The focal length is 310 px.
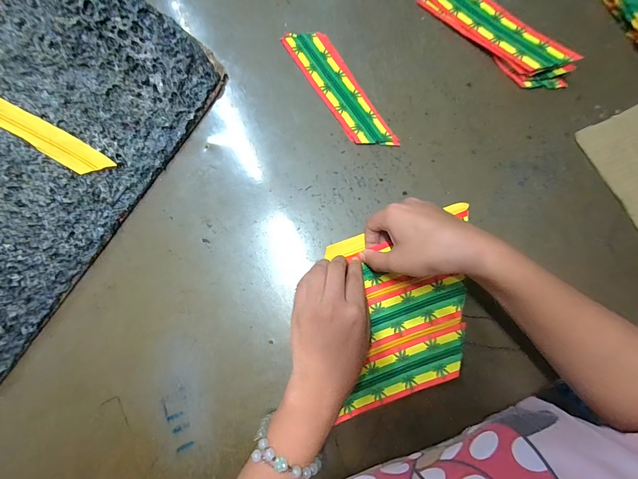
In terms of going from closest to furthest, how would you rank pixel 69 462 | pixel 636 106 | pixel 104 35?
pixel 69 462 < pixel 104 35 < pixel 636 106

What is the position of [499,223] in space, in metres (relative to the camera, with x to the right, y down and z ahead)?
(0.205, -0.018, 0.356)

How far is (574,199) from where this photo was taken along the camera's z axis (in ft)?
1.15

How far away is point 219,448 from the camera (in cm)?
30.6

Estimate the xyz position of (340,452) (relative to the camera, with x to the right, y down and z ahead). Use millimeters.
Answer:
(21, 209, 307)

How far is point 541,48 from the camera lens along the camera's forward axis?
371 millimetres

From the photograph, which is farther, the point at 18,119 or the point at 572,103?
the point at 572,103

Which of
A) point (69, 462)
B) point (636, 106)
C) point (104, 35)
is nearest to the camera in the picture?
point (69, 462)

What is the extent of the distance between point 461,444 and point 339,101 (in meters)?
0.36

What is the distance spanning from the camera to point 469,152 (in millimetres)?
367

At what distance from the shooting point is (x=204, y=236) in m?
0.35

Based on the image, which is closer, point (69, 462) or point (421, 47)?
point (69, 462)

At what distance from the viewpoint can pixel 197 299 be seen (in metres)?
0.34

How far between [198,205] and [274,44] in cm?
22.8

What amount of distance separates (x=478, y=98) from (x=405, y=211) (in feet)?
0.70

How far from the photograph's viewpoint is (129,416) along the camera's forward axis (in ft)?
1.03

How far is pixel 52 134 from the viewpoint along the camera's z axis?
0.33 metres

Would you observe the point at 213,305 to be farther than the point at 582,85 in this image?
No

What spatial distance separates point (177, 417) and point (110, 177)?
0.859 ft

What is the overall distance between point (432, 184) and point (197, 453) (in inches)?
14.71

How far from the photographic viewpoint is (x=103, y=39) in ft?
1.12

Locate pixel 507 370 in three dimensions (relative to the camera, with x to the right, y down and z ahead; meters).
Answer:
(0.194, 0.135, 0.323)

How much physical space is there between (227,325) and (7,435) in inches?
9.36
